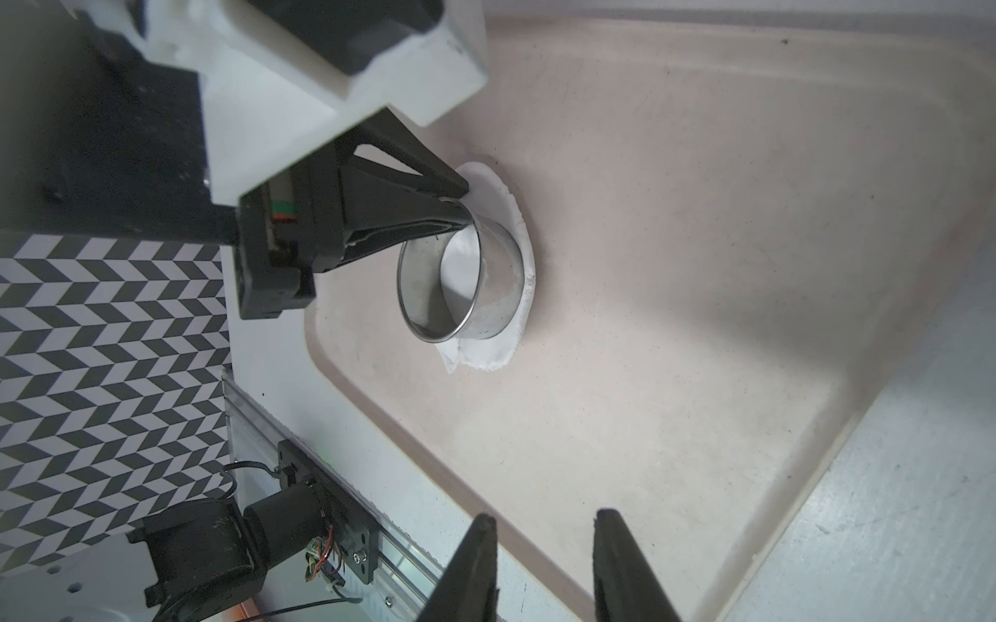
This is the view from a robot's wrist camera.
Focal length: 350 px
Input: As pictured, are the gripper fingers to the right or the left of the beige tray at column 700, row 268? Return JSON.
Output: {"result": "left"}
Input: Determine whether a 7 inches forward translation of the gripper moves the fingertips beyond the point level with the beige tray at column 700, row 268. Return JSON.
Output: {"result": true}
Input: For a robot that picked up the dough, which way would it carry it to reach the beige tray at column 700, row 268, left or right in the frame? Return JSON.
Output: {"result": "right"}
